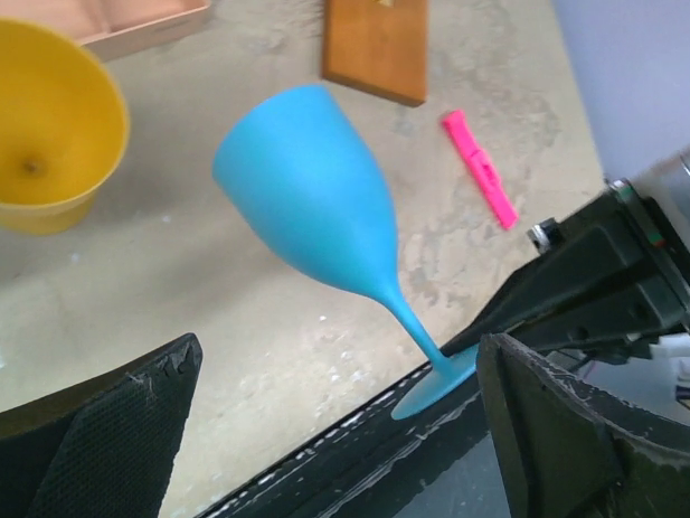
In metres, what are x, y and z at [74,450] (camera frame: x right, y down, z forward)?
(-0.048, 0.034, 0.088)

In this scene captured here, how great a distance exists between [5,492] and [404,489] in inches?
18.49

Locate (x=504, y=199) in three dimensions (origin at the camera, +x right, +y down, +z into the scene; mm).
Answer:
(200, -74, 590)

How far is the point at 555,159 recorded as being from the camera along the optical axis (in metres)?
0.66

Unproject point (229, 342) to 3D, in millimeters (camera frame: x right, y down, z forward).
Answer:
(-98, 72, 417)

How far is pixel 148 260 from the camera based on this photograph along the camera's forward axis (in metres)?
0.39

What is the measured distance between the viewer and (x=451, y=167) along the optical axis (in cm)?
56.0

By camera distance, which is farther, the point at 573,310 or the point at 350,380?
the point at 350,380

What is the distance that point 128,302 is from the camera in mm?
381

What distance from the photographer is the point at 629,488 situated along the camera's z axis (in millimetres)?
71

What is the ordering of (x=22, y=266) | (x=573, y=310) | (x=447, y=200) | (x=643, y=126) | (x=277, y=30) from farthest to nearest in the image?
(x=643, y=126)
(x=447, y=200)
(x=277, y=30)
(x=22, y=266)
(x=573, y=310)

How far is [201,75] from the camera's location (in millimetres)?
424

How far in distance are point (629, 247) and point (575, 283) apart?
0.095 feet

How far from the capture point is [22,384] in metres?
0.34

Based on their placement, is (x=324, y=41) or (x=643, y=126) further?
(x=643, y=126)

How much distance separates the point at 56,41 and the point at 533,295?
0.25 m

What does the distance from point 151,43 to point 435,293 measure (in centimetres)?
36.1

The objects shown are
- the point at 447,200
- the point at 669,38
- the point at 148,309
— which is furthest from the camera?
the point at 669,38

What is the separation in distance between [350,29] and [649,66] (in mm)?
465

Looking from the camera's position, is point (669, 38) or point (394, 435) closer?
point (394, 435)

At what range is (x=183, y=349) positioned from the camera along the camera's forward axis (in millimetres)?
137

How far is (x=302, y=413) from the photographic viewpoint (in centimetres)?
44.4

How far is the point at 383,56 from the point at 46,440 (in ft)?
1.61
